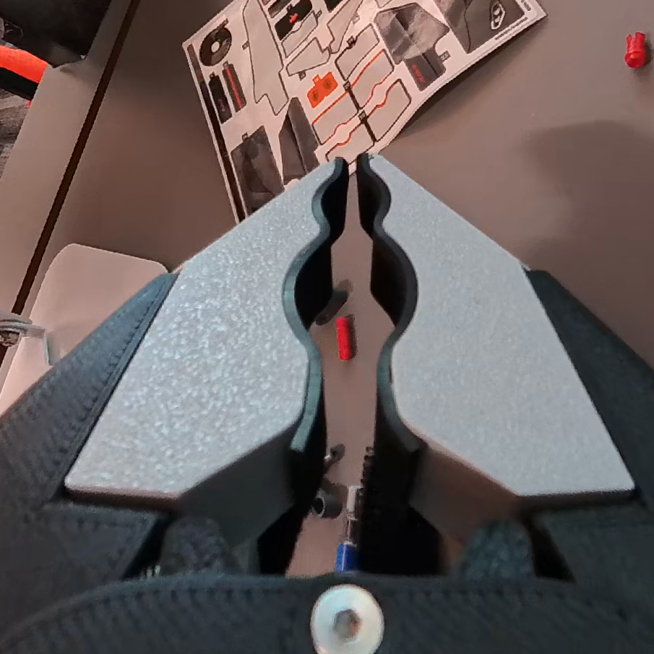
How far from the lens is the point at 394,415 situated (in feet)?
0.24

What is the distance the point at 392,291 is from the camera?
0.333ft

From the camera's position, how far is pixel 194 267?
97 millimetres

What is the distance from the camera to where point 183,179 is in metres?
0.32

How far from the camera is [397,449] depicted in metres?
0.07

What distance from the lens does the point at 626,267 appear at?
15.4cm

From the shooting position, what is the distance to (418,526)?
0.18m
